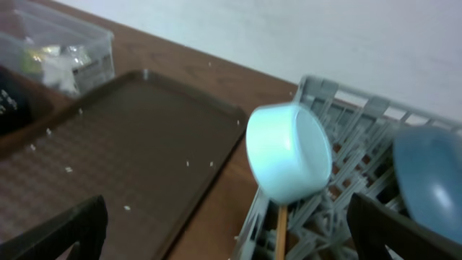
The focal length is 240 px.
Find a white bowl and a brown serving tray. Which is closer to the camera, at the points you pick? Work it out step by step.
White bowl: pixel (289, 149), depth ≈ 22.8 cm
Brown serving tray: pixel (135, 146), depth ≈ 39.4 cm
Comparison: 22.8 < 39.4
Closer: white bowl
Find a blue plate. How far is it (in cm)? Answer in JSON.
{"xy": [427, 146], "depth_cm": 28.0}
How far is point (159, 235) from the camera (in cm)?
29.7
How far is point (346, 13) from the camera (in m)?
0.483
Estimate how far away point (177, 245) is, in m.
0.295
